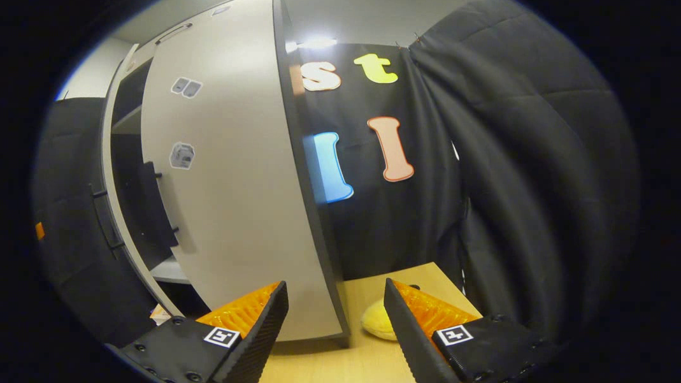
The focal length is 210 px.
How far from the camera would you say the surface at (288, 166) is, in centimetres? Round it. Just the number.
26
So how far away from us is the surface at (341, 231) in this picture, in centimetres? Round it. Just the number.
78
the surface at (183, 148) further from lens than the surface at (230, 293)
No.
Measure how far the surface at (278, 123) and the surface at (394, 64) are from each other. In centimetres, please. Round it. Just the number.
110
